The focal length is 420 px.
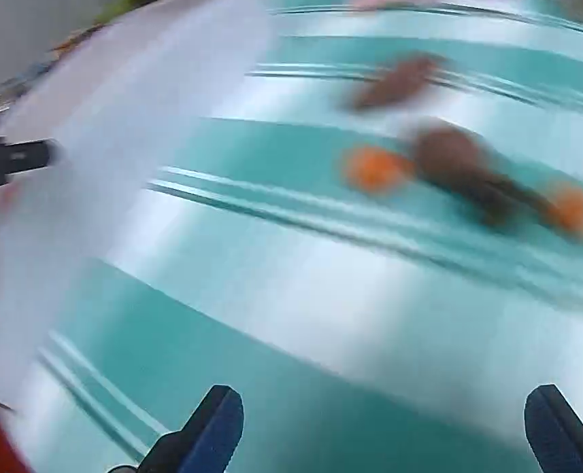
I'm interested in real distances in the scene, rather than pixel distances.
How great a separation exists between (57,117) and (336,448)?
1.927 ft

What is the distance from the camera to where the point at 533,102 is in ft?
0.917

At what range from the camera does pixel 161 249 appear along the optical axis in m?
0.309

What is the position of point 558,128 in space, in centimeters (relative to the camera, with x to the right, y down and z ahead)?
(18.9, -8.5, 25.4)

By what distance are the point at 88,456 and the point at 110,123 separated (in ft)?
0.814

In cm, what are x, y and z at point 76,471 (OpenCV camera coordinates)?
(-14.8, 14.1, 21.4)

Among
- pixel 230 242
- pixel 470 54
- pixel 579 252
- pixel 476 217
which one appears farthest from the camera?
pixel 470 54

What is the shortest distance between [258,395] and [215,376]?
3.0cm

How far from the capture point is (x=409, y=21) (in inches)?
17.24

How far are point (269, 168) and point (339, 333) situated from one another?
15.7 cm

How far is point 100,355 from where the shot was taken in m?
0.265

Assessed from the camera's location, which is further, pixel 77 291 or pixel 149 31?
pixel 149 31

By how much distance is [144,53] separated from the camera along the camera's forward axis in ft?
1.096

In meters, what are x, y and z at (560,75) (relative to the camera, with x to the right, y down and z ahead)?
(0.226, -0.150, 0.294)

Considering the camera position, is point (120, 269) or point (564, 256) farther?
point (120, 269)

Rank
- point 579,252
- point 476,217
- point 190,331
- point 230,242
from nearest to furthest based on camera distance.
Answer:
point 579,252
point 476,217
point 190,331
point 230,242

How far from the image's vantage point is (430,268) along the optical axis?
21.8cm

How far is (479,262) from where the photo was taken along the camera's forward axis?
209 mm

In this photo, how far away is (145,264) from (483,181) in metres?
0.241

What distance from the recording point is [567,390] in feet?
0.490

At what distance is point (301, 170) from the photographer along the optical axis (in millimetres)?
309

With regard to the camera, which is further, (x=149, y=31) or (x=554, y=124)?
(x=149, y=31)

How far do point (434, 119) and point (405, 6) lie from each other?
27.1 centimetres
